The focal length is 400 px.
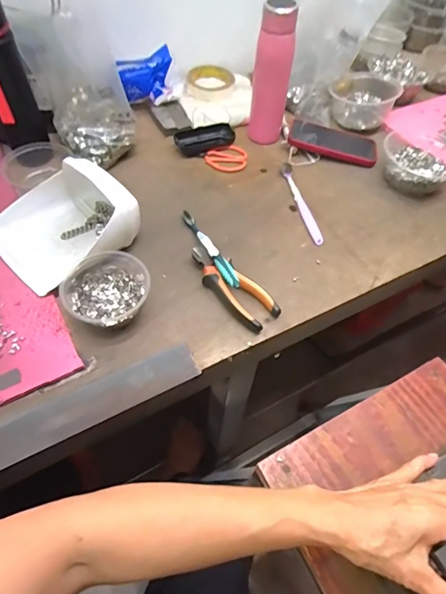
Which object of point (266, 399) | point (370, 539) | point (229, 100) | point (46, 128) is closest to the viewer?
point (370, 539)

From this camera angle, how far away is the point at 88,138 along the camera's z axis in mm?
641

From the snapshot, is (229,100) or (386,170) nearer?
(386,170)

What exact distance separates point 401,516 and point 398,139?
64.5cm

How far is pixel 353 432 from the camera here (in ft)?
1.618

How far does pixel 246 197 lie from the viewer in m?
0.659

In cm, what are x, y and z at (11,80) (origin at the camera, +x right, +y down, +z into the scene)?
(-31.4, -32.1, 58.8)

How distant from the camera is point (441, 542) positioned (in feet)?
1.033

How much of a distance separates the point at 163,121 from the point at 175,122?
0.024 m

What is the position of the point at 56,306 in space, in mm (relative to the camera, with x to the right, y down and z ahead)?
(-214, 12, 512)

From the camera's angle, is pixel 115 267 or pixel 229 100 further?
pixel 229 100

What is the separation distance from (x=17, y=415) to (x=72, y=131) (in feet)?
1.461

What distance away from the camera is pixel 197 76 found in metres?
0.798

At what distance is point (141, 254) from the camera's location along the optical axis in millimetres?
576

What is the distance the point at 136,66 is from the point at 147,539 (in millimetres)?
729

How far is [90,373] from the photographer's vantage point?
47.8 cm

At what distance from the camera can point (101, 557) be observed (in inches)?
11.88

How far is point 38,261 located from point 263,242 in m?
0.343

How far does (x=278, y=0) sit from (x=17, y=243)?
52.5 centimetres

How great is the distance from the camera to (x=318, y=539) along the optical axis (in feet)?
1.050

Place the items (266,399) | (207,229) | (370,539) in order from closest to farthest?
(370,539)
(207,229)
(266,399)

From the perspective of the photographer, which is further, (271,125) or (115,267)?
(271,125)

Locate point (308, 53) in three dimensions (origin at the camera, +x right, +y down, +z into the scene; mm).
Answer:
(164, -465, 760)
